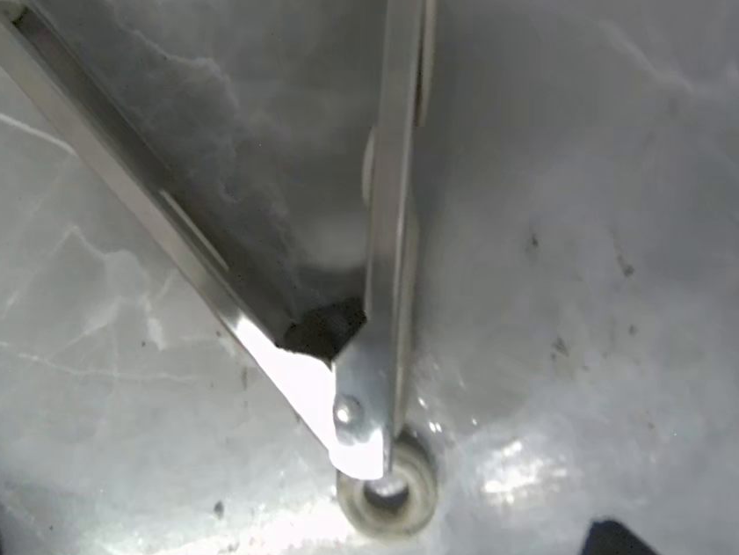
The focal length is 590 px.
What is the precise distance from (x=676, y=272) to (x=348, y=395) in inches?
3.06

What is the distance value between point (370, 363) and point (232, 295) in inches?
1.33

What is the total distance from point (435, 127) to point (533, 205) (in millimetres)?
28

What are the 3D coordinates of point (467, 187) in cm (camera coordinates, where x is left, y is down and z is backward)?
(-2.2, -2.0, -14.0)

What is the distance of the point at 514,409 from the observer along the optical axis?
150 millimetres

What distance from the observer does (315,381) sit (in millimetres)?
131

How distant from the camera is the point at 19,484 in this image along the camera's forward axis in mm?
154

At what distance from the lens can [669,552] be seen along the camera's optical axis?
15.7cm

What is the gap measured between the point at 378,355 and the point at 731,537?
0.309ft

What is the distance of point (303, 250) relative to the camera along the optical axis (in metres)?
0.14

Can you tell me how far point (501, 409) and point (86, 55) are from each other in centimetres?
12.8

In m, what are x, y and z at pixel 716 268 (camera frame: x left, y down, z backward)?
(-0.076, -0.003, -0.144)

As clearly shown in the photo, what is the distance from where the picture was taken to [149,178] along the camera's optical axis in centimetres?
13.6

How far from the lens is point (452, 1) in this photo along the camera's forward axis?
0.13m

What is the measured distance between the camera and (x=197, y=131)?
0.14 m

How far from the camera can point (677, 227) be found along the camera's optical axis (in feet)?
0.47

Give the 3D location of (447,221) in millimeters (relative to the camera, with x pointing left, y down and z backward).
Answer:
(-18, -13, -141)

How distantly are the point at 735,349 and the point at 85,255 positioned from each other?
154 mm

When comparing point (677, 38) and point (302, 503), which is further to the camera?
point (302, 503)

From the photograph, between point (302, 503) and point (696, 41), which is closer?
point (696, 41)
